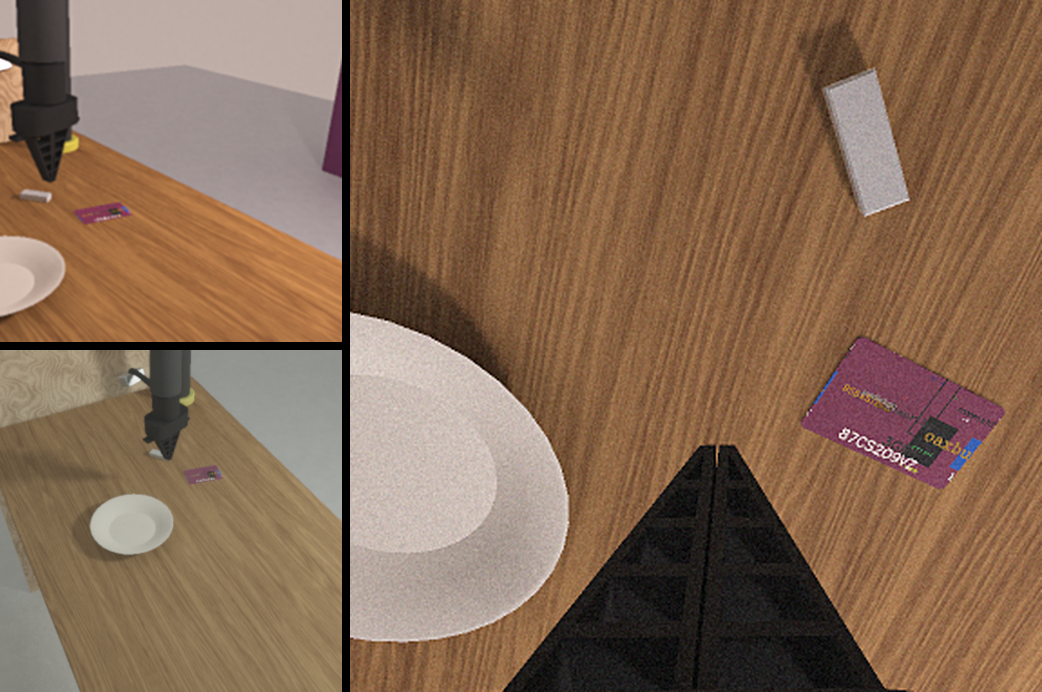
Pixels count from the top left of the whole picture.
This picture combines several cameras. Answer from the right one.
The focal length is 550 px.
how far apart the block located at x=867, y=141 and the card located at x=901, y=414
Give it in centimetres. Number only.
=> 13
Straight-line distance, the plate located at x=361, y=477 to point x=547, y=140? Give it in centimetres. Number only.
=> 19
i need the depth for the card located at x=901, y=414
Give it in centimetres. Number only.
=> 26
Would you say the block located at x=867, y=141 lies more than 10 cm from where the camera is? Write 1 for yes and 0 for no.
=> 1
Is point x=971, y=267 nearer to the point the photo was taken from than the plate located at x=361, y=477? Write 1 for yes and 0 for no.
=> 1
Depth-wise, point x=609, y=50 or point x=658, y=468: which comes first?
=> point x=609, y=50
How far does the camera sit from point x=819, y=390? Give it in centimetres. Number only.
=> 25
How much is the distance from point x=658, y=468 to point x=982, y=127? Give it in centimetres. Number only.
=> 21
